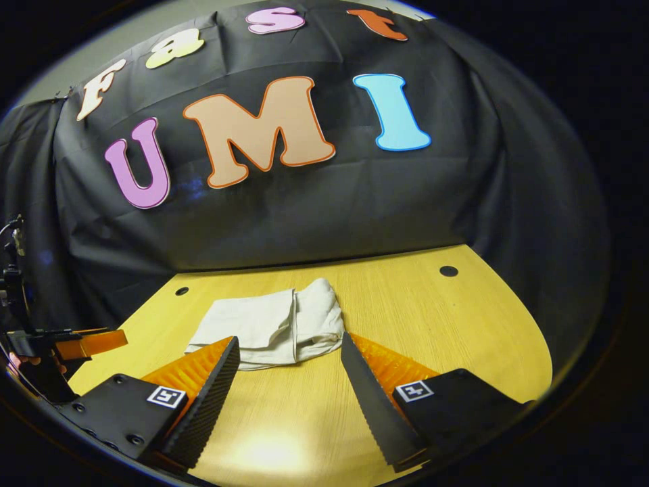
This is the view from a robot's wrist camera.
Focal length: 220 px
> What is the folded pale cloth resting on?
The wooden table
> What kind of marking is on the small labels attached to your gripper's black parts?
Black-and-white square marker pattern
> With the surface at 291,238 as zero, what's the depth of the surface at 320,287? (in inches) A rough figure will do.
-4 inches
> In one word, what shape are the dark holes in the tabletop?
Round
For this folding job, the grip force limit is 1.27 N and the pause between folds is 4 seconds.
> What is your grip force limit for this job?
1.27 N
